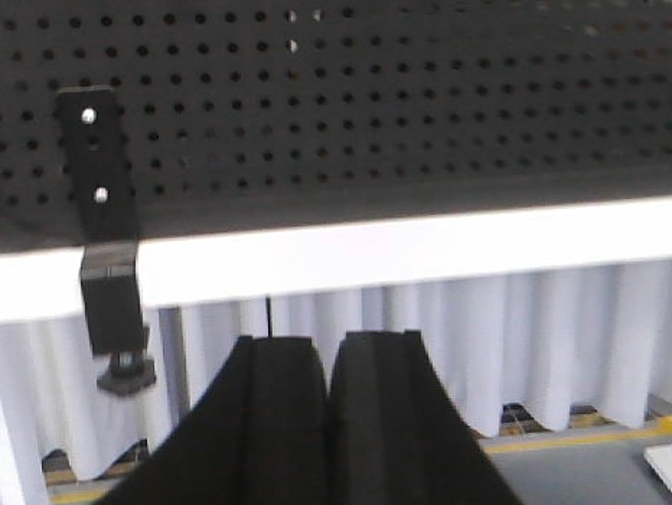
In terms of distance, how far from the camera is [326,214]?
0.434 metres

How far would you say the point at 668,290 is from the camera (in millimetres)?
1400

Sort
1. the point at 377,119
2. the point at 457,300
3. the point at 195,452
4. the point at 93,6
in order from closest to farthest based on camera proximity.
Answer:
the point at 195,452
the point at 93,6
the point at 377,119
the point at 457,300

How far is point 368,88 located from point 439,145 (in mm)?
58

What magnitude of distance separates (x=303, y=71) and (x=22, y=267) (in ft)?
0.636

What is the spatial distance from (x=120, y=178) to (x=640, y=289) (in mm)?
1194

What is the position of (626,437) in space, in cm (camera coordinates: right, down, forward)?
(58.9, 37.4, 149.1)

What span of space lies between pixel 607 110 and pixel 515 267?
115mm

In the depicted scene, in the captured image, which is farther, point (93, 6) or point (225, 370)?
point (93, 6)

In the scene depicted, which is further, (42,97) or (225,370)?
(42,97)

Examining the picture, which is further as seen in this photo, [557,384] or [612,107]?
[557,384]

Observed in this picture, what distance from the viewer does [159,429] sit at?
50.86 inches

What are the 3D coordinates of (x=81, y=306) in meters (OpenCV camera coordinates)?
(-0.143, 0.030, 0.402)

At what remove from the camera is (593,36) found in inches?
16.43

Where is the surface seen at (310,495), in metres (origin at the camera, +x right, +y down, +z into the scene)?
(-0.003, 0.027, 0.082)

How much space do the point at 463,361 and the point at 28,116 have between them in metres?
1.134

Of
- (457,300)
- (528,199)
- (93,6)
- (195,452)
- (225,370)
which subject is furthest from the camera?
(457,300)

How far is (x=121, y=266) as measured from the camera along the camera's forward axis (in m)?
0.393

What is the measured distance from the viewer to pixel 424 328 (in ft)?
4.352

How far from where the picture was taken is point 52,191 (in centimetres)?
39.6

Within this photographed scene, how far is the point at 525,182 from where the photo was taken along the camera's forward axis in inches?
17.77

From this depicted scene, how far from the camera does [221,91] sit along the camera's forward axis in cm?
39.1

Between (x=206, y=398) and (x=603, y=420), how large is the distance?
1.565 m
